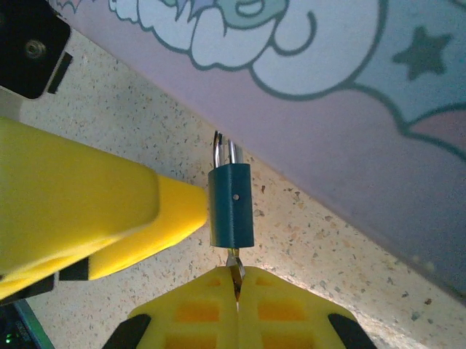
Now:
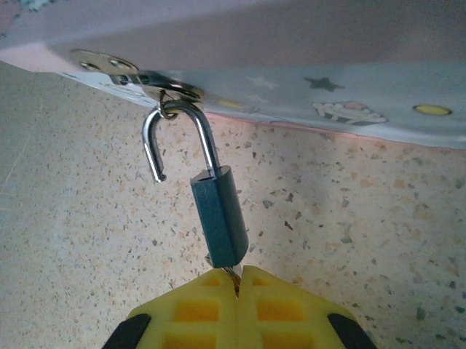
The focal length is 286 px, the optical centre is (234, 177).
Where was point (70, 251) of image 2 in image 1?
[145, 283]
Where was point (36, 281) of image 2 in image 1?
[104, 308]
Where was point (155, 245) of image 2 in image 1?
hidden
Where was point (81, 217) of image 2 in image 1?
hidden
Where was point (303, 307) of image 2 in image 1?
on the gripper
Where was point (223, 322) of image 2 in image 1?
on the gripper
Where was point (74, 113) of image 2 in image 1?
[119, 129]
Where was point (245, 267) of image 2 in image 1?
on the gripper
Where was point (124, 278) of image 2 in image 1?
hidden
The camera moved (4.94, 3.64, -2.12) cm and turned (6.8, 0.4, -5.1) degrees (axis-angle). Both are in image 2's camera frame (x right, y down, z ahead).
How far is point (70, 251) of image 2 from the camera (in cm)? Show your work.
In image 1: (145, 283)
Lens distortion: small
Corrected for the turn = (145, 283) rotated by (-6.8, -0.4, 5.1) degrees = (127, 315)
Parallax in y = 315 - 251 = 64 px
Pixels from centre = 315 - 177 = 138 px
Depth = (focal length * move down - pixels from centre * move ahead) / parallax = (286 * 3.64 - 138 * (-2.12)) / 64 = (1041.04 - (-292.56)) / 64 = 1333.6 / 64 = 20.8 cm
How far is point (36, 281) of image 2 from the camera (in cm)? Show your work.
In image 1: (104, 308)
Lens distortion: small
Corrected for the turn = (104, 308) rotated by (-6.8, -0.4, 5.1) degrees = (80, 339)
Parallax in y = 339 - 281 = 58 px
Pixels from centre = 339 - 177 = 162 px
Depth = (focal length * move down - pixels from centre * move ahead) / parallax = (286 * 3.64 - 162 * (-2.12)) / 58 = (1041.04 - (-343.44)) / 58 = 1384.48 / 58 = 23.9 cm
